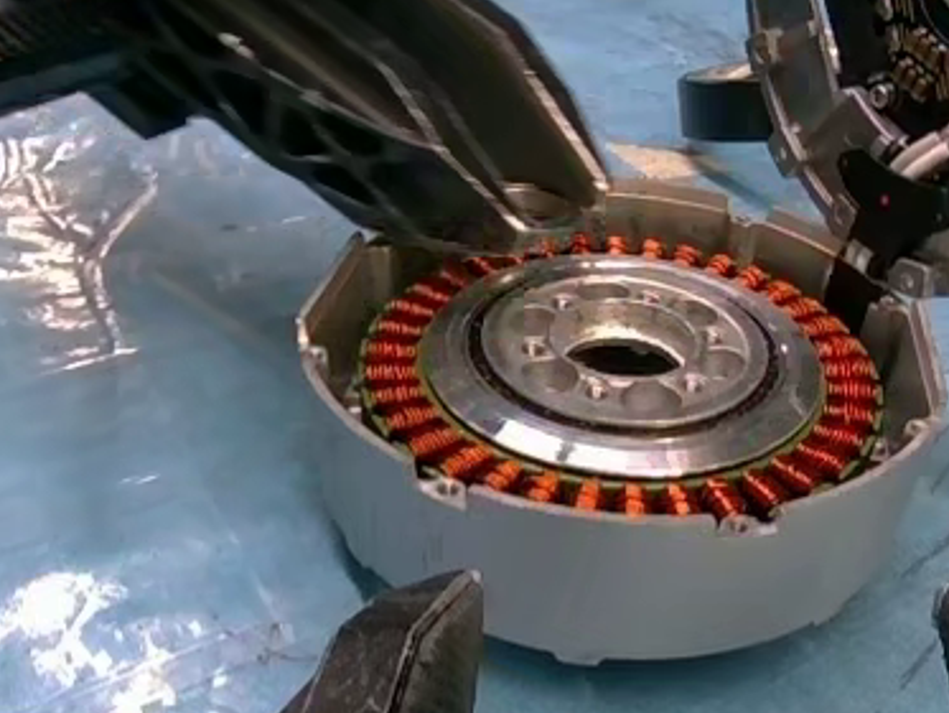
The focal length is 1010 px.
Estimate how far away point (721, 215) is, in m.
0.18
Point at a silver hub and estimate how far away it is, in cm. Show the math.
Pixel: (637, 367)
Edges: (421, 367), (817, 367)
Span in the image = 817 - 421 = 396 px
Real span ≈ 5.9 cm
Distance from the camera = focal length × real span / span in the image = 1010 × 5.9 / 396 = 15.0 cm
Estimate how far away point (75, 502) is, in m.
0.16
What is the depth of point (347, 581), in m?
0.15
